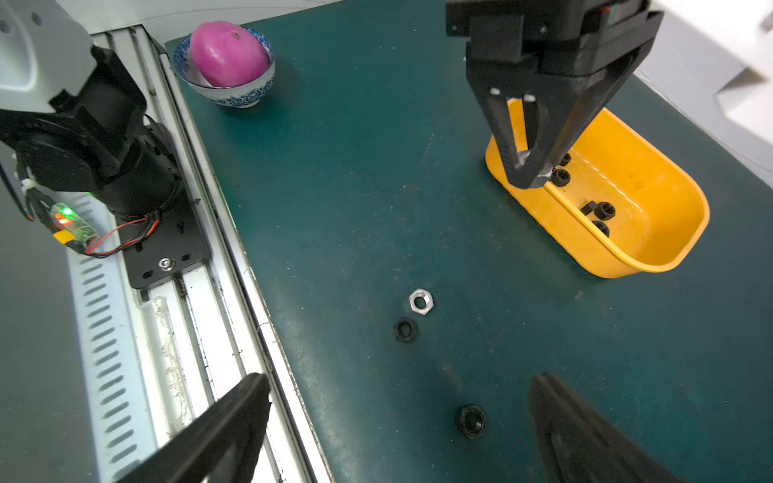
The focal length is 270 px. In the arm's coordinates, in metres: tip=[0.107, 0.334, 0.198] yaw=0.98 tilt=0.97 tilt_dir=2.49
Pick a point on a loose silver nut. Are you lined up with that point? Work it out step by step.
Loose silver nut: pixel (420, 301)
Spot straight below the gripper: (376, 392)
Offset right in the picture ≈ 0.046 m
Offset up in the picture ≈ 0.084 m
Picture right, in the arm's axes = (cos(yaw), sin(yaw)) = (cos(0.98), sin(0.98)) = (0.557, 0.830)
Picture up, in the arm's axes = (-sin(yaw), cos(yaw)) = (-0.830, 0.557)
Move = offset right × picture right + offset up × picture up = 0.046 × (0.557, 0.830) + 0.084 × (-0.830, 0.557) = (-0.044, 0.085) m
Target = tip + move = (0.107, 0.334) + (-0.044, 0.085) = (0.063, 0.419) m
Length of the move = √((-0.044)² + 0.085²) = 0.096 m
Lined up (within 0.02 m)? 0.096 ≥ 0.02, so no
